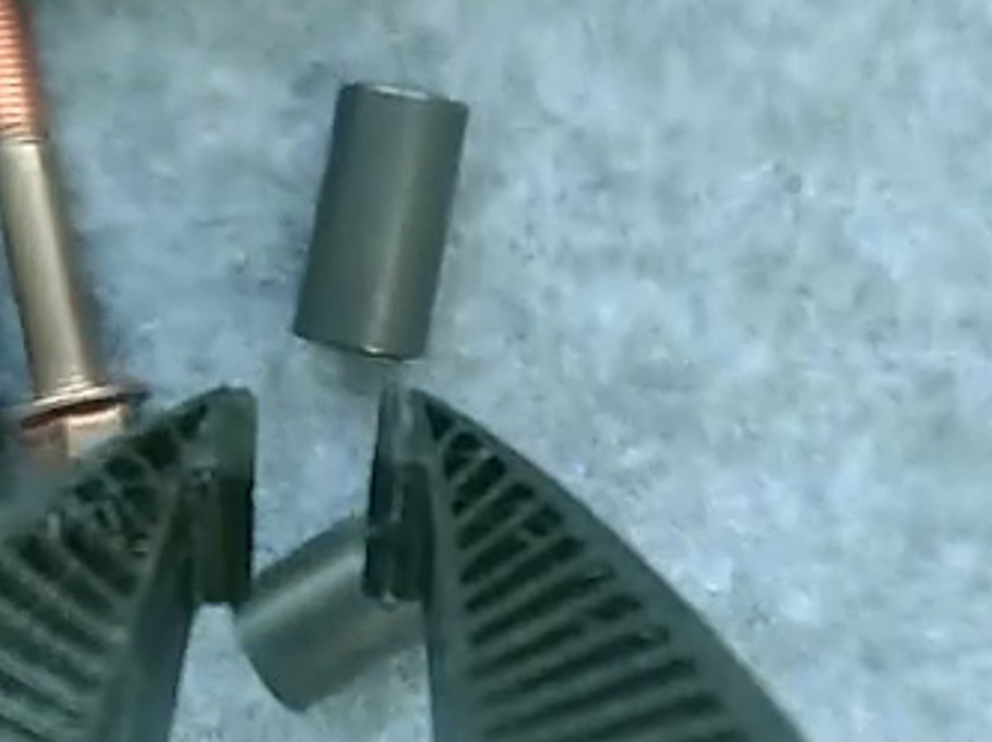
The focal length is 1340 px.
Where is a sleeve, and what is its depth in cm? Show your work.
Location: (323, 615)
Edges: (287, 557), (359, 673)
Apparent span = √((359 − 287)² + (673 − 557)²) = 137 px
Real span ≈ 1.6 cm
Depth = focal length × real span ÷ apparent span = 1340 × 1.6 ÷ 137 = 15.6 cm
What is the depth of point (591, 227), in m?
0.179
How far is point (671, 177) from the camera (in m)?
0.178
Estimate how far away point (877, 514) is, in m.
0.169
